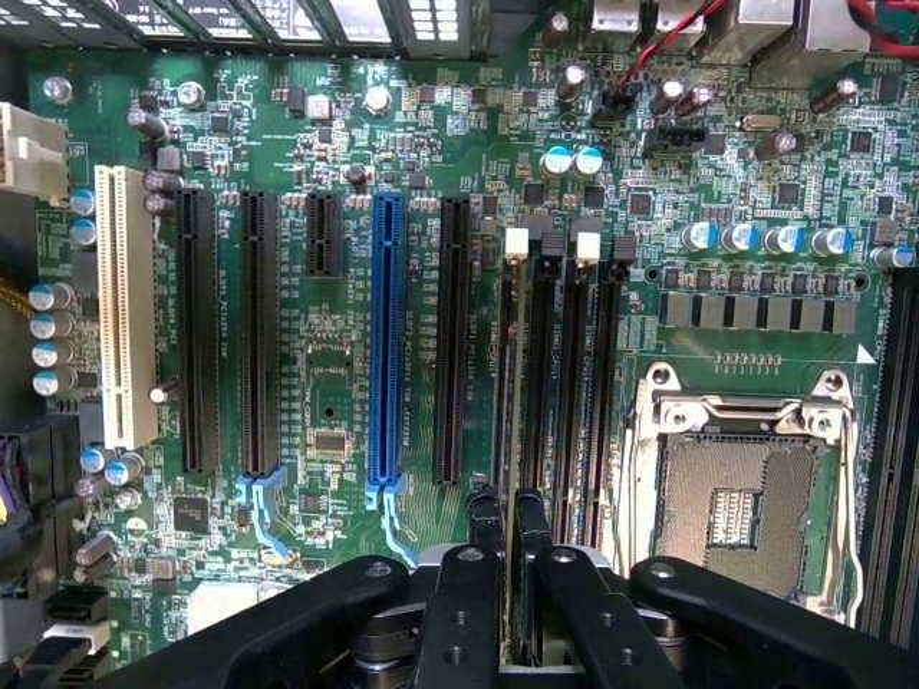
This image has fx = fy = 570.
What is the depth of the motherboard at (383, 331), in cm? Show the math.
True size ≈ 27.3 cm
Endpoints: (36, 351), (888, 304)
Apparent size = √((888 − 36)² + (351 − 304)²) = 853 px
Depth = focal length × true size ÷ apparent size = 570 × 27.3 ÷ 853 = 18.2 cm
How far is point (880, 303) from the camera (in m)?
0.180
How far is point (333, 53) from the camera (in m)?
0.173
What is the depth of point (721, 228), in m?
0.178
